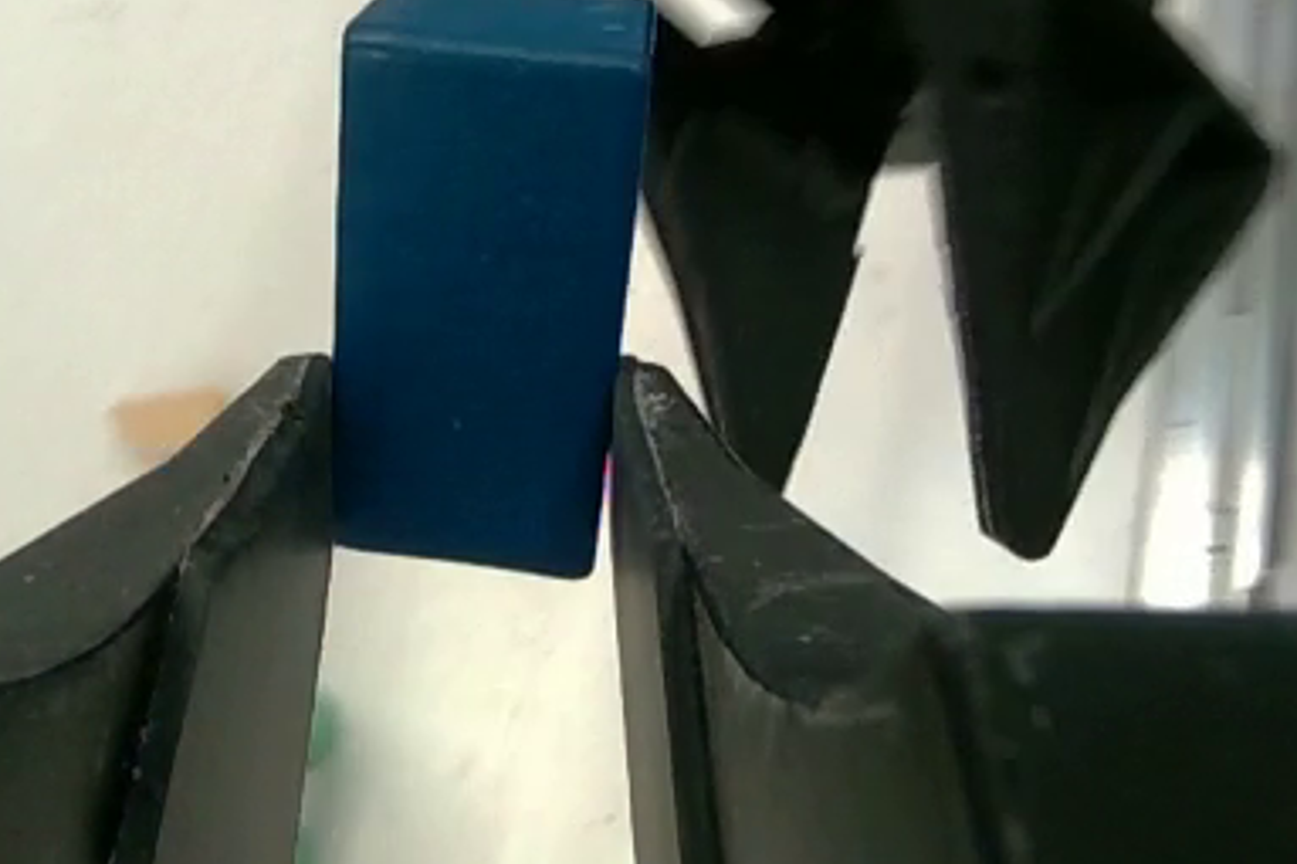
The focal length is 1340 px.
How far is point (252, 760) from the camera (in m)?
0.10
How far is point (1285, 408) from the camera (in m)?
0.47
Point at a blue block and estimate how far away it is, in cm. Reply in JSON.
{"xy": [492, 144], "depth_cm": 13.0}
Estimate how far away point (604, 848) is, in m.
0.45
